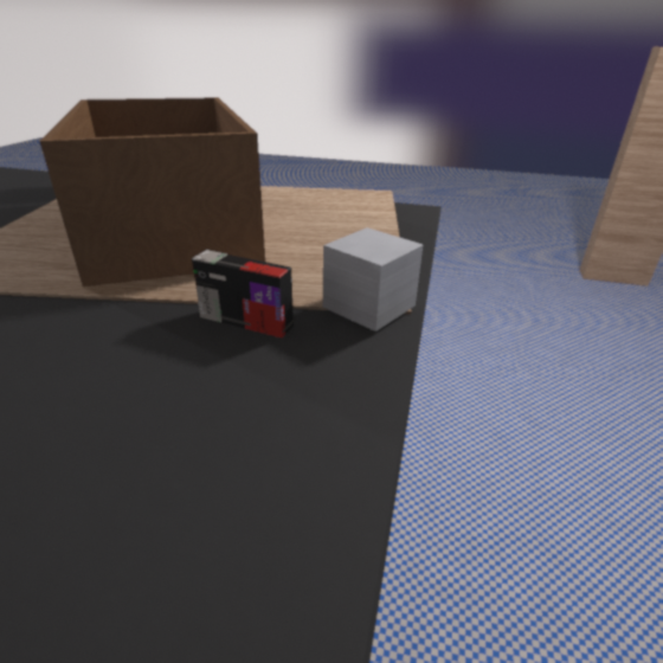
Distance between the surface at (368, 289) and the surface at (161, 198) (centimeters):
20.0
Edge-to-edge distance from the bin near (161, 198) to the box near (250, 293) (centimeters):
6.6
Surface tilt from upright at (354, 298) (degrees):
0
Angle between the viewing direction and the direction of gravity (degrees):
58
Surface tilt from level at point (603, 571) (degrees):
0
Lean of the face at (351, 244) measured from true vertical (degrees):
90
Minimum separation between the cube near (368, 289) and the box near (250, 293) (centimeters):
3.5
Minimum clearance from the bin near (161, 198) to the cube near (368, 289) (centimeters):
9.8
